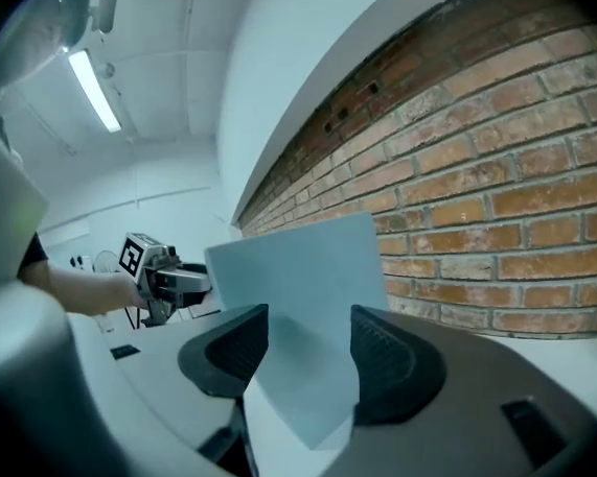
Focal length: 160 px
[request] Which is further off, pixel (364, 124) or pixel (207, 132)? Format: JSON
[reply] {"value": "pixel (207, 132)"}
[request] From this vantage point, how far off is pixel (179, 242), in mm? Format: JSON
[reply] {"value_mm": 2139}
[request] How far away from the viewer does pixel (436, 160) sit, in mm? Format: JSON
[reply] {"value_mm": 225}
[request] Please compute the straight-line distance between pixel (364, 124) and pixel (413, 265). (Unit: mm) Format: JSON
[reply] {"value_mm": 387}
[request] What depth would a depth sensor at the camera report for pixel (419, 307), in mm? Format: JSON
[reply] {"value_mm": 322}
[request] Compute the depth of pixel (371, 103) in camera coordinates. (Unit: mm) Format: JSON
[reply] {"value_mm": 299}
